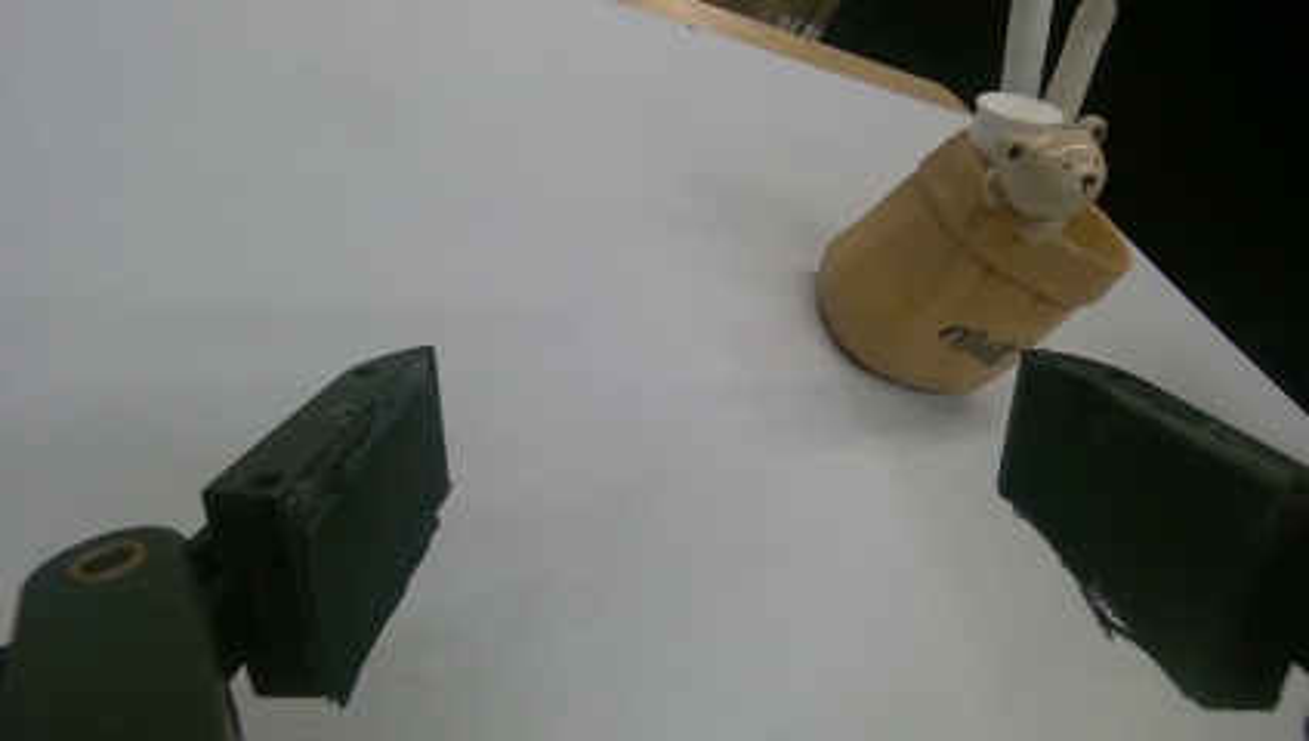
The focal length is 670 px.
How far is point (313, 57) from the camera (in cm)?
22.1
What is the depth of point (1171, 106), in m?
1.039
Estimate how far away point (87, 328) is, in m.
0.135
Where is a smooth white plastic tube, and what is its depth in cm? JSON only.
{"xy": [1020, 50], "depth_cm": 22.9}
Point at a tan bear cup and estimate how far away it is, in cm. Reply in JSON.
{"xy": [983, 251], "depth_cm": 21.3}
